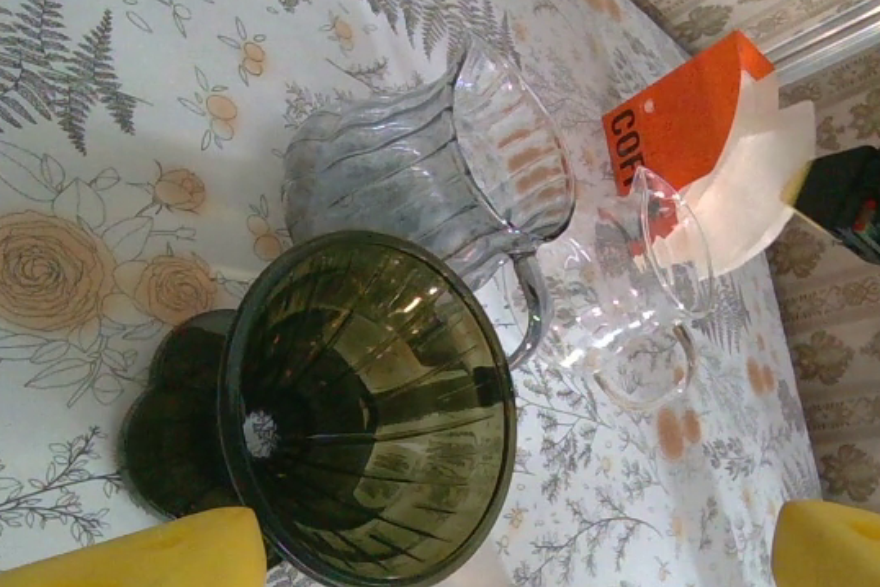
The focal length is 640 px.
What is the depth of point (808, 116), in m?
0.449
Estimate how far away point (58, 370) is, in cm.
19.4
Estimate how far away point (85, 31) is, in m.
0.228
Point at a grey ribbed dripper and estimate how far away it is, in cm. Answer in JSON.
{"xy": [421, 177], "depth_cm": 23.3}
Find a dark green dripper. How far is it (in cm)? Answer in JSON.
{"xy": [372, 406], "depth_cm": 23.7}
